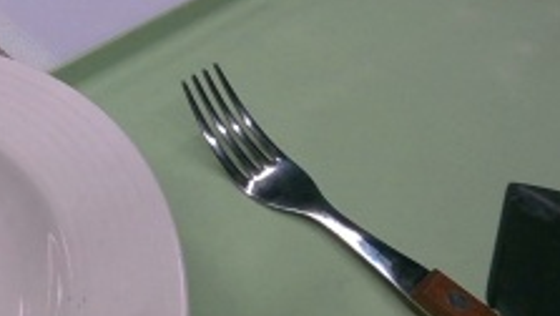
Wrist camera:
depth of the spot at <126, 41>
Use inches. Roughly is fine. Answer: 10 in.
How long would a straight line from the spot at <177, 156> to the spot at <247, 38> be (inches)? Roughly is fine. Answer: 3 in.
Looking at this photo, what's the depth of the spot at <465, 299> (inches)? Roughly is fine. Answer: 7 in.
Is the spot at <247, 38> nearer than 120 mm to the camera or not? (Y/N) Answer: N.
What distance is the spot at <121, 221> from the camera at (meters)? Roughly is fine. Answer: 0.15 m.
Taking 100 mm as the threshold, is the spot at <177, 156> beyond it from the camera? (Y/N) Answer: Y.
